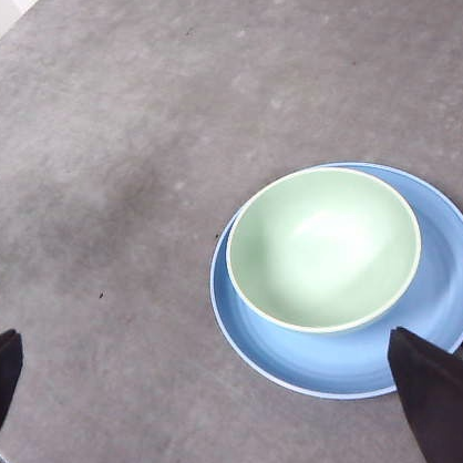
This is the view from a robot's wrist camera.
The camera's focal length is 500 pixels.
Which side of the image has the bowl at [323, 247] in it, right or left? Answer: Right
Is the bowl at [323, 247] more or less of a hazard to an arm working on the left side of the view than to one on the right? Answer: Less
